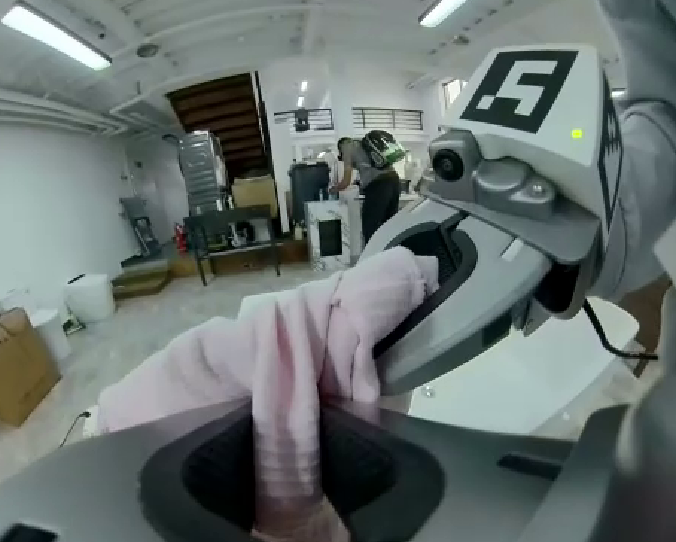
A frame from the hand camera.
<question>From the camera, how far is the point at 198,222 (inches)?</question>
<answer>87.1 inches.</answer>
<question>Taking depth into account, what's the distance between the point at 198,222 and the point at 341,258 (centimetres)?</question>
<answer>172.5 centimetres.</answer>
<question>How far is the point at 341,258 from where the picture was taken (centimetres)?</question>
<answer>272.9 centimetres.</answer>
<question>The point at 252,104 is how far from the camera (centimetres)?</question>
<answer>297.8 centimetres.</answer>
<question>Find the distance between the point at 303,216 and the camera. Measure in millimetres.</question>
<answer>3197 millimetres.</answer>
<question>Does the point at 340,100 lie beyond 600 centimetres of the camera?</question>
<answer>No.</answer>
